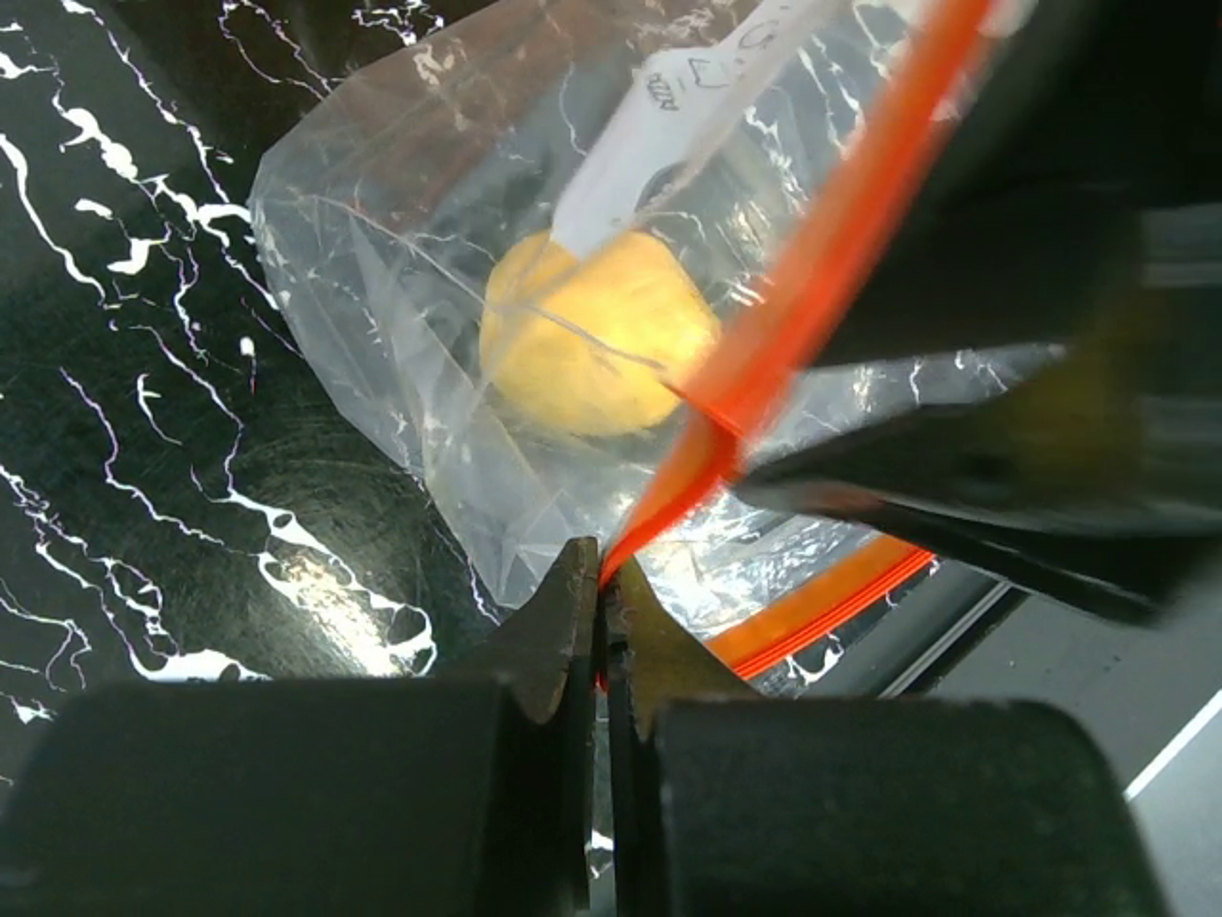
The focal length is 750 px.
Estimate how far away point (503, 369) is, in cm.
27.1
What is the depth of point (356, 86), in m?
0.28
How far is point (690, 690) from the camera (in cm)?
8.0
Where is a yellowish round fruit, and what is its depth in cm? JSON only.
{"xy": [583, 352], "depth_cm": 26.5}
